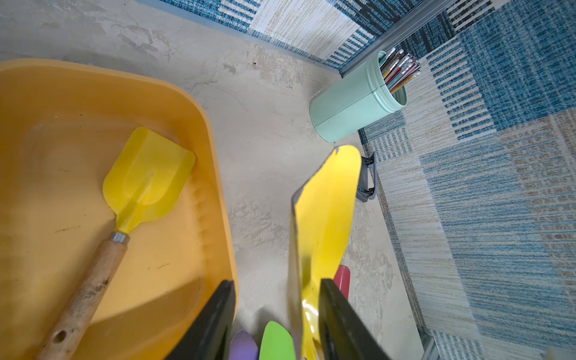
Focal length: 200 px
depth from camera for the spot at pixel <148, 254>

20.6 centimeters or so.

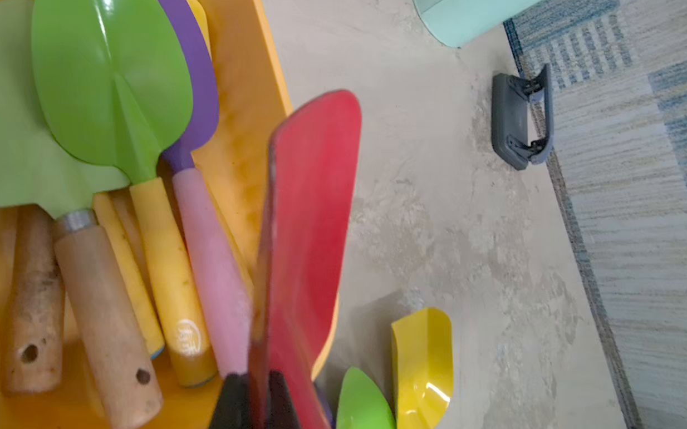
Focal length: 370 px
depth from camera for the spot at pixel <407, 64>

39.4 centimeters or so.

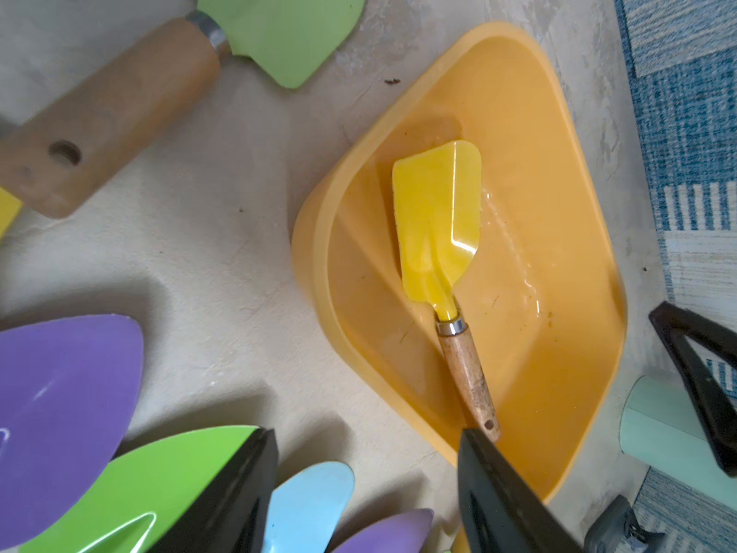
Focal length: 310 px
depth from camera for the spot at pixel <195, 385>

14.6 centimeters or so.

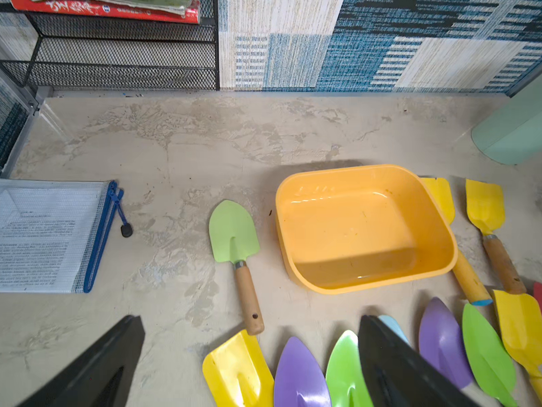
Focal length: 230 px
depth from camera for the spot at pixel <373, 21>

45.5 centimeters or so.

